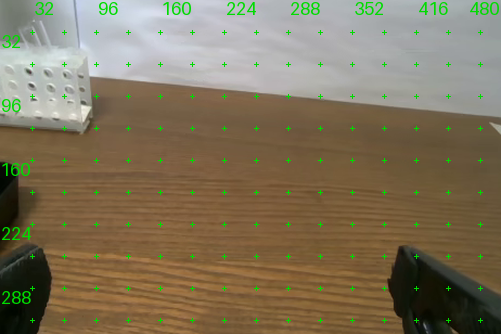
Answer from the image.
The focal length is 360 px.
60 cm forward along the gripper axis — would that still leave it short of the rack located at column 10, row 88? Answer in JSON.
{"answer": false}
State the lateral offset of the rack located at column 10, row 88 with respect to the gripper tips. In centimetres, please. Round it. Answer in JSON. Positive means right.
{"right_cm": -26}
